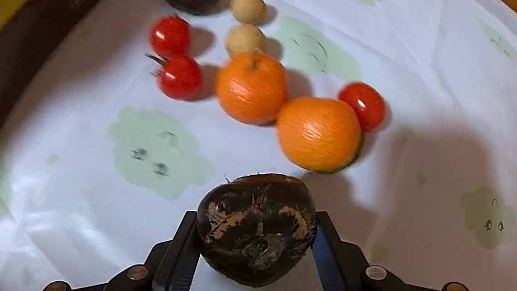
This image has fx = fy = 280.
estimated depth of the small orange fruit near column 250, row 85:
13.7 cm
lens-to-dark fruit near column 257, row 223 distance:
9.4 cm
object width the dark fruit near column 257, row 223:
4.4 cm
